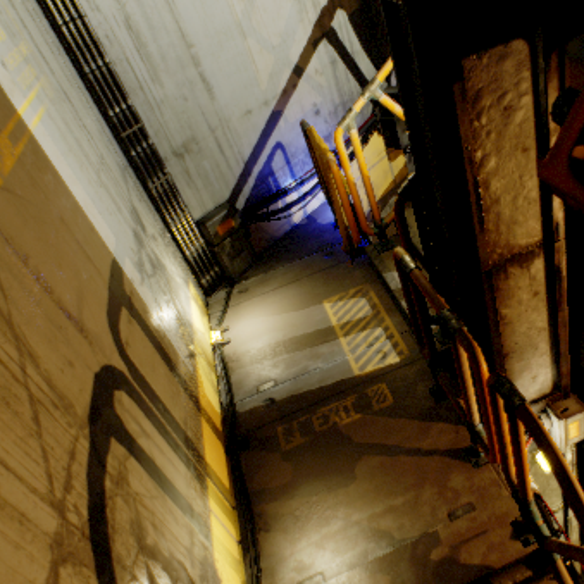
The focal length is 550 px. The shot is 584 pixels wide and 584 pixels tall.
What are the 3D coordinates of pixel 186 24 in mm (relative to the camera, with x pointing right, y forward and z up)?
(-1002, 6094, 2728)

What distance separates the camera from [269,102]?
698 cm

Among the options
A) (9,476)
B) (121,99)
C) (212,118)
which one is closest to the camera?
(9,476)

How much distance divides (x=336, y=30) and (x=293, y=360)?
15.3 feet

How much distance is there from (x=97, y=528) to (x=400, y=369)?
9.82ft

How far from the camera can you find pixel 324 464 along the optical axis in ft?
14.1

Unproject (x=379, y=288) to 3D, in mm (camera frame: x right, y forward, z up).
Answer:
(977, 5854, 31)

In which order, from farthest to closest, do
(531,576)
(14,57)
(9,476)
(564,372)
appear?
(14,57) → (564,372) → (531,576) → (9,476)

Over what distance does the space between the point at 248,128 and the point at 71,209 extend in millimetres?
3514

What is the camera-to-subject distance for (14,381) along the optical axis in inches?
91.2

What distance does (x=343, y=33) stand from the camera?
7565 mm

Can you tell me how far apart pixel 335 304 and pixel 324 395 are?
130cm

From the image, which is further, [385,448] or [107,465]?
[385,448]

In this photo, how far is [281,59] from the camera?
697 centimetres

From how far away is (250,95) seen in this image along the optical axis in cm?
678

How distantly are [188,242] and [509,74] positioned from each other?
177 inches

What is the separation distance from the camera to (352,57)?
7.76 meters

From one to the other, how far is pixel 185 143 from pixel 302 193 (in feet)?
6.03

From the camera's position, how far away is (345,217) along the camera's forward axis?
6.04 meters

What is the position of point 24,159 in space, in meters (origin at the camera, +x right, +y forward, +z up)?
(-1.41, 3.40, 0.72)

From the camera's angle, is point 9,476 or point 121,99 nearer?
point 9,476

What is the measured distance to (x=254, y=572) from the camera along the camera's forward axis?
376cm

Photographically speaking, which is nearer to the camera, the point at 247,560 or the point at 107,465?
the point at 107,465
